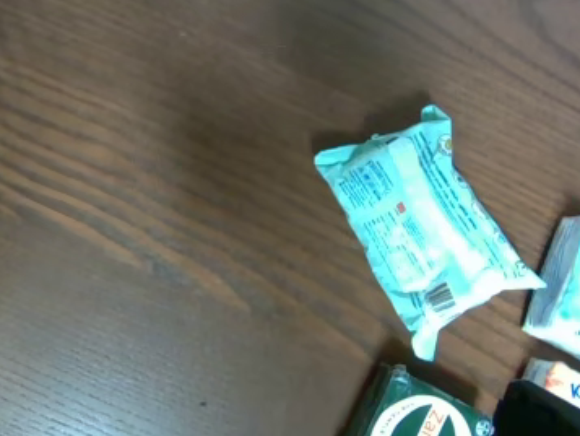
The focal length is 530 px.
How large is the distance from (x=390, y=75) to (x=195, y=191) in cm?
13.9

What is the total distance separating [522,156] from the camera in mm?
340

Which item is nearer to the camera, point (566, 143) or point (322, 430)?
point (322, 430)

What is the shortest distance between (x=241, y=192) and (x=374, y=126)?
91mm

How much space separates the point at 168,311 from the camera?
0.284 metres

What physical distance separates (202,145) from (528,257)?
206 millimetres

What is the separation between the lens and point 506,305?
1.058ft

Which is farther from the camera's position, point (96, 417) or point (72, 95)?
point (72, 95)

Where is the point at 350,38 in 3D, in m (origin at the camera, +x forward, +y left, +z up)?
(0.330, -0.036, 0.110)

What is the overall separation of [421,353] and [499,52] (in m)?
0.196

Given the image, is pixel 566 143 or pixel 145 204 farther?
pixel 566 143

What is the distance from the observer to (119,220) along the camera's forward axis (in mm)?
286

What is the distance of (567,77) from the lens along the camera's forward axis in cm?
35.5

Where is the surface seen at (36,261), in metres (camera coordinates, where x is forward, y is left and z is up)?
(0.274, 0.138, -0.023)

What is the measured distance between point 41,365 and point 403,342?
200 millimetres

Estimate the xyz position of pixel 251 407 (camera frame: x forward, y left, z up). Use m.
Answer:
(0.285, 0.022, -0.103)

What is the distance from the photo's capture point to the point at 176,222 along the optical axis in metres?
0.292

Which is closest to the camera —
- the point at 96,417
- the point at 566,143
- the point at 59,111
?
the point at 96,417

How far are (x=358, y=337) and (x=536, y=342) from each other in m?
0.108

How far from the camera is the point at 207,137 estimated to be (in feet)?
0.995

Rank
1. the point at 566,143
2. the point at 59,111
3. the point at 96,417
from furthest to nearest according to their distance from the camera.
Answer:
the point at 566,143 > the point at 59,111 > the point at 96,417

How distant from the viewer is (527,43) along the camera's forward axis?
1.158 ft

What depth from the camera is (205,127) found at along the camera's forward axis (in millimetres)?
304
